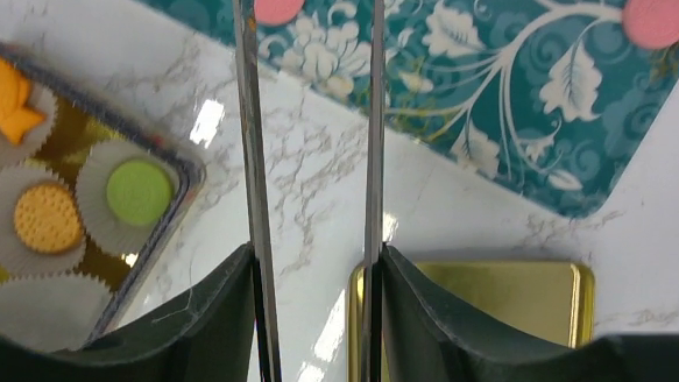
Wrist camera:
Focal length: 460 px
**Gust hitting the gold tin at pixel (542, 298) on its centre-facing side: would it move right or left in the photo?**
Right.

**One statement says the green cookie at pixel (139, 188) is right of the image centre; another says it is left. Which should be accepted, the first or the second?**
The second.

